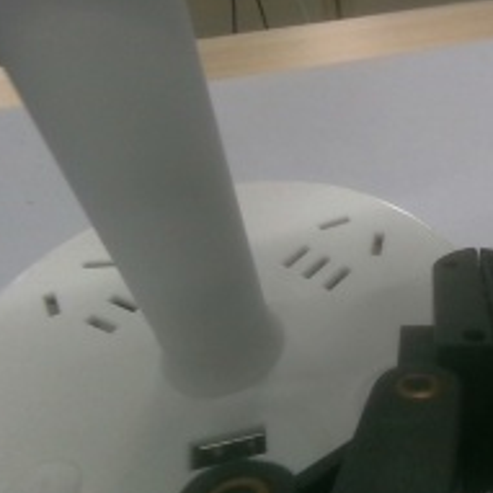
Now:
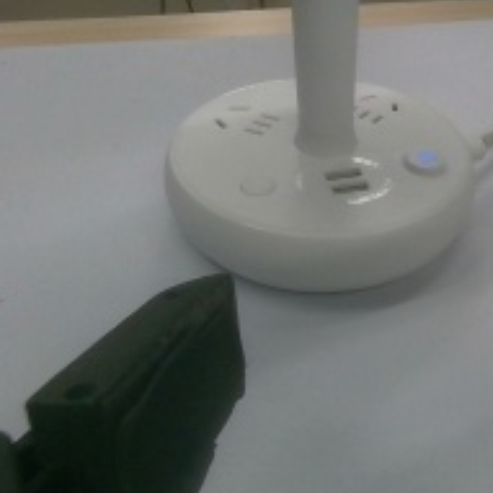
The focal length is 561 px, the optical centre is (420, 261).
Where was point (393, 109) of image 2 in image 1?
[374, 249]
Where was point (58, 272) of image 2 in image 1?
out of view
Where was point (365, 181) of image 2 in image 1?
hidden
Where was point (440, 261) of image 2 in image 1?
out of view
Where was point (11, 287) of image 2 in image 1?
out of view
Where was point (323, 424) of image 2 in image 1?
out of view
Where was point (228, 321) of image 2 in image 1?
on the gripper
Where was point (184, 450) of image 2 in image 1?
on the gripper
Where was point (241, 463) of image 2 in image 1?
out of view
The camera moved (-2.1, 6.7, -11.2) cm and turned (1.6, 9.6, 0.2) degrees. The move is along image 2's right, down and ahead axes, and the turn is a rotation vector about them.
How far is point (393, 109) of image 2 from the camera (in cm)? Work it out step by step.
Same point in image 1: (374, 249)
Lens distortion: small
Corrected for the turn = (374, 249) rotated by (-1.6, -9.6, -0.2) degrees = (277, 265)
Parallax in y = 265 - 109 = 156 px
Pixels from centre = 265 - 261 = 4 px
Depth = (focal length × move down - pixels from centre × move ahead) / parallax = (561 × 6.7 - 4 × (-11.2)) / 156 = (3758.7 - (-44.8)) / 156 = 3803.5 / 156 = 24.4 cm
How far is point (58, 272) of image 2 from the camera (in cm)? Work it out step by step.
Same point in image 1: out of view, so can't triangulate
Depth ≈ 19.0 cm
